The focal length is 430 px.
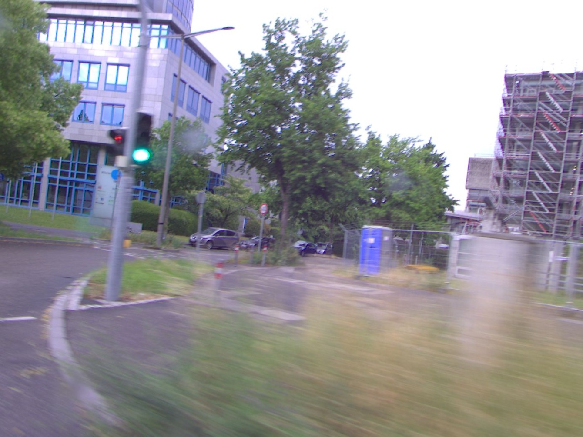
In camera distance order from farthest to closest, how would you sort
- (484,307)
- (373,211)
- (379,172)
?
(379,172) → (373,211) → (484,307)

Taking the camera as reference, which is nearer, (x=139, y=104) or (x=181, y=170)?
(x=139, y=104)

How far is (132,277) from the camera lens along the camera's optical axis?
9.55m

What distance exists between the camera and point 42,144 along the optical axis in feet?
51.5

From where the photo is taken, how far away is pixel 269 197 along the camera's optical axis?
37.4m

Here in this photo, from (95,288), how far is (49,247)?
35.8ft

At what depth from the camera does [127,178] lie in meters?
7.55

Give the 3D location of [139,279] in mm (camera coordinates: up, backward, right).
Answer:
(-1270, -9446, -3261)

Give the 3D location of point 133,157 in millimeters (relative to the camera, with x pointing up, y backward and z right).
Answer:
(974, -7454, -2631)

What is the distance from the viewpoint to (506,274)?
232cm

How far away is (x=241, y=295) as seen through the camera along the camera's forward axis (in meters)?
9.36

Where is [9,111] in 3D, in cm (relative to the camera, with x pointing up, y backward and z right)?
(345, -1544, -948)

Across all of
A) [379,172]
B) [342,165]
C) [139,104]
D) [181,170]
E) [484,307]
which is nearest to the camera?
[484,307]

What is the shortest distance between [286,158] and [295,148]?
976 millimetres

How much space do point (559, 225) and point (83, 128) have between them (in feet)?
168

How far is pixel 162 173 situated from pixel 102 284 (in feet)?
65.3

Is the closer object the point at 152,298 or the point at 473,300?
the point at 473,300

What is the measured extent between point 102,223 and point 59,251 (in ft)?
64.9

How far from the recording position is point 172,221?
36.7m

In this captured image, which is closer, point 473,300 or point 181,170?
point 473,300

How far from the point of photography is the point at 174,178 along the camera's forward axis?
28.3m

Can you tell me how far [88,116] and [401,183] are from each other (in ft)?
97.1

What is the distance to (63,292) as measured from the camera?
308 inches
